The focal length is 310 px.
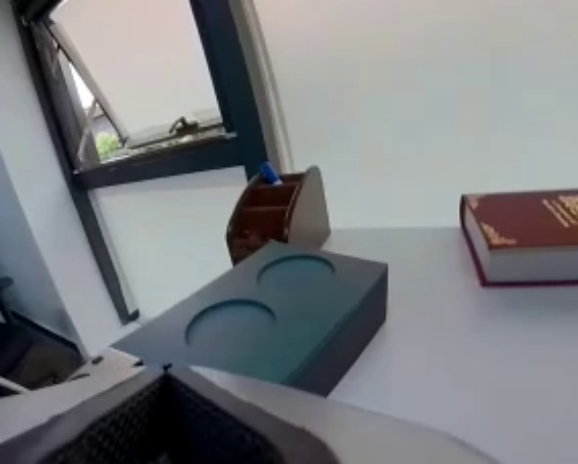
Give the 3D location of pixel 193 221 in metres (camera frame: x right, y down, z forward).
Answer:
(-0.343, -0.036, 1.089)

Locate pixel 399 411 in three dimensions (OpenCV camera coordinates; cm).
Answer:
(9.7, 14.3, 24.6)

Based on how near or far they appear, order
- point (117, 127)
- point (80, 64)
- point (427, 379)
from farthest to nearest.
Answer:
point (117, 127) > point (80, 64) > point (427, 379)

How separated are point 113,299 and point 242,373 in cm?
144.0

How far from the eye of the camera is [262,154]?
811mm

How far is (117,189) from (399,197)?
1.042m

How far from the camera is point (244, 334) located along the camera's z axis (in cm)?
25.2

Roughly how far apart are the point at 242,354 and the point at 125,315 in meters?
1.474

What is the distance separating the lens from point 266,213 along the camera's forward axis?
44.0 cm

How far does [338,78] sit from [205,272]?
2.720ft

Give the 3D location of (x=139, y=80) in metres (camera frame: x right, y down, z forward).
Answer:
(-0.571, -0.632, 1.074)

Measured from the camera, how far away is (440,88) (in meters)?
0.713

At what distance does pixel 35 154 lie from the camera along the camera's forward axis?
0.947 meters

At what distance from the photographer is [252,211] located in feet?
1.486

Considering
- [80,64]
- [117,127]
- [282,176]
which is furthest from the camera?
[117,127]

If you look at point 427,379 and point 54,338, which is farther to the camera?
point 54,338

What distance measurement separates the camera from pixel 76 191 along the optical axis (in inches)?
44.71

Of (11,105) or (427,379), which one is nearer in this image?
(427,379)

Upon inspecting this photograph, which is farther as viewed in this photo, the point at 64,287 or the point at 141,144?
the point at 141,144

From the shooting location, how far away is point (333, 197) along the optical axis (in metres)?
0.916

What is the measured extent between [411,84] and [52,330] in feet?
6.163

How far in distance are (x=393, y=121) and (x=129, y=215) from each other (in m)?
1.035

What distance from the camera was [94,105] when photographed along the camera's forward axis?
1.176 metres
